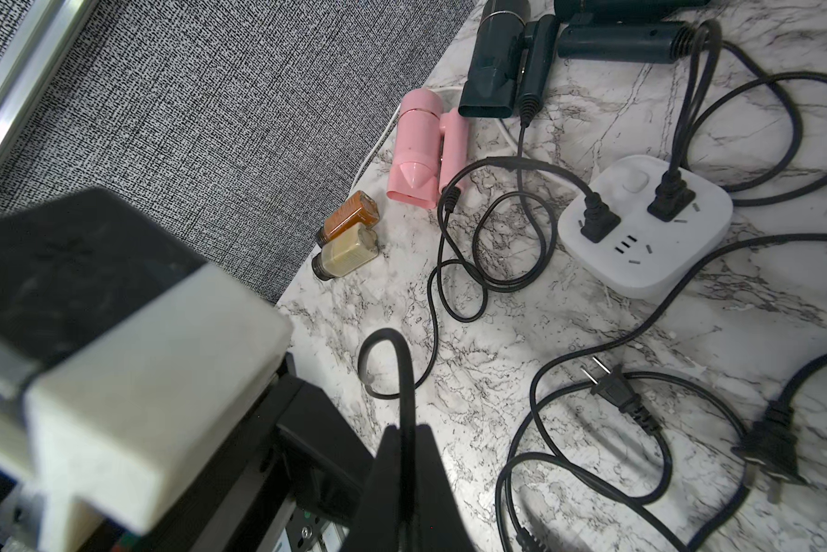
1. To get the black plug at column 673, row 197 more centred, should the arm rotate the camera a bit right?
yes
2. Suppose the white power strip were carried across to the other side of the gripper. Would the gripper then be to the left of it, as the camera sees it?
no
